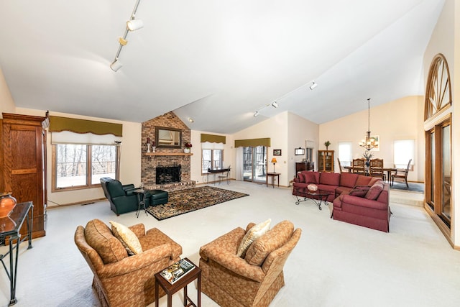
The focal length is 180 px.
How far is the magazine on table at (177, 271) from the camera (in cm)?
150.5
